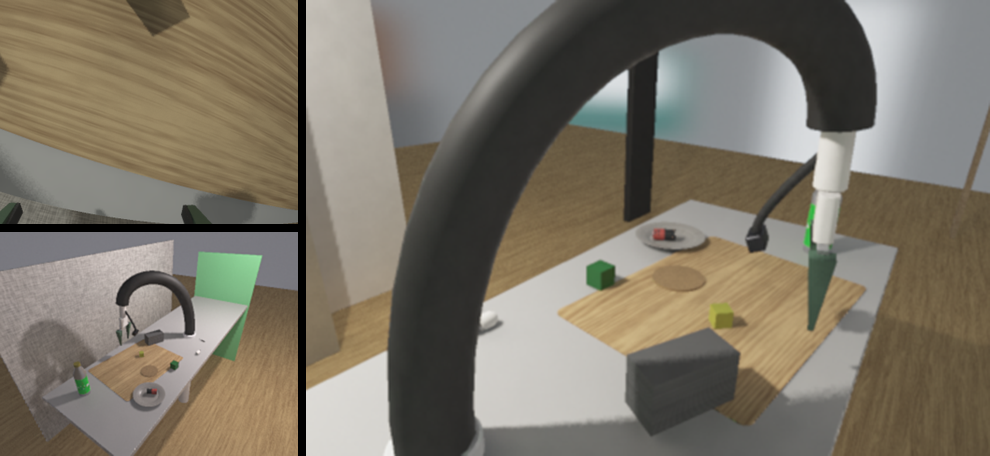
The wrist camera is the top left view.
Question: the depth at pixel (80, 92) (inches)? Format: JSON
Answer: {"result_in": 5.6}

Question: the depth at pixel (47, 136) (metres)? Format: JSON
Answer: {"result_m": 0.149}

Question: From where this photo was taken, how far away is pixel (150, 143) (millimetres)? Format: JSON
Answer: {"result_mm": 162}

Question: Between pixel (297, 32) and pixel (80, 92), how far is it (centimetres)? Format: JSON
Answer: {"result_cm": 18.2}

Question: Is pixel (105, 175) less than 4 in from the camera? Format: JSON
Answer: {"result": false}

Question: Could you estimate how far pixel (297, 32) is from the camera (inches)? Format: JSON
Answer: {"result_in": 5.9}

